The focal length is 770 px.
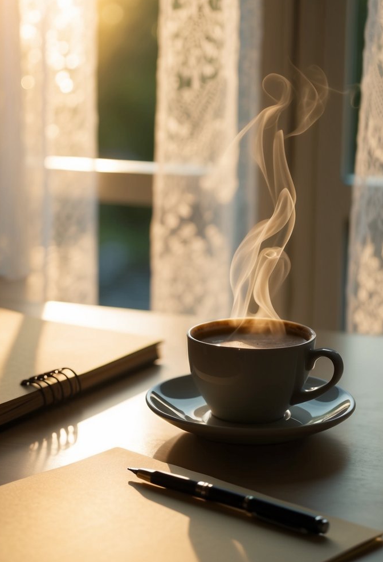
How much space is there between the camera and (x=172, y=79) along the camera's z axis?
175 cm

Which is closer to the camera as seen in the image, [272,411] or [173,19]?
[272,411]

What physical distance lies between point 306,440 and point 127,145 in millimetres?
1571

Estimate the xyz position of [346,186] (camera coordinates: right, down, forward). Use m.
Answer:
(0.37, -0.22, 1.81)

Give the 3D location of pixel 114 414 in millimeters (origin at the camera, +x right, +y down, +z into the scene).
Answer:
(-80, 138, 793)

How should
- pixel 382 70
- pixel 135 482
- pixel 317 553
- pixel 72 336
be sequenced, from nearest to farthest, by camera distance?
pixel 317 553 < pixel 135 482 < pixel 72 336 < pixel 382 70

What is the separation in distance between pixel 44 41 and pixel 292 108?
610mm

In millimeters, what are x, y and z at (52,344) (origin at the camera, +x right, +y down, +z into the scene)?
(-169, 78, 929)

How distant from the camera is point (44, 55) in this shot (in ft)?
5.97

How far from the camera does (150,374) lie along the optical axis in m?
0.92

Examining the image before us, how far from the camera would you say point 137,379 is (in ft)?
2.96

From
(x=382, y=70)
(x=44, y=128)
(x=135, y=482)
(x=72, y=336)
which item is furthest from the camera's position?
(x=44, y=128)

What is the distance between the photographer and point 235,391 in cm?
69

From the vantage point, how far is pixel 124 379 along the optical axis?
2.96 ft

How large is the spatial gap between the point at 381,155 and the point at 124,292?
1084mm

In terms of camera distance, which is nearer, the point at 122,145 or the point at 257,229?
the point at 257,229

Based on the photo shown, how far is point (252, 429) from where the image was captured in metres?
0.66

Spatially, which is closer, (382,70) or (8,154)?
(382,70)

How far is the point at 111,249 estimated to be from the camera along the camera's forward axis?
240 centimetres

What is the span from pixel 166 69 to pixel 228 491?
133 cm

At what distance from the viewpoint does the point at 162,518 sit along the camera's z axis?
0.55m

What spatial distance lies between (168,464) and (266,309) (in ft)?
0.83

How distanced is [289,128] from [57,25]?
0.61 metres
